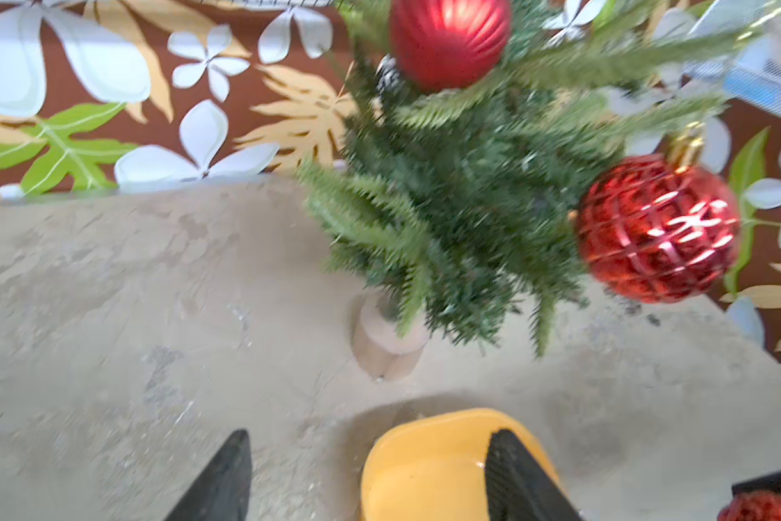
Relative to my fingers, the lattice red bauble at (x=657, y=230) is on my right.
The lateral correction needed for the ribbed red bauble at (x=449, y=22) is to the right.
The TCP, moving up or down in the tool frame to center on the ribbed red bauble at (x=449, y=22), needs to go 7 cm up.
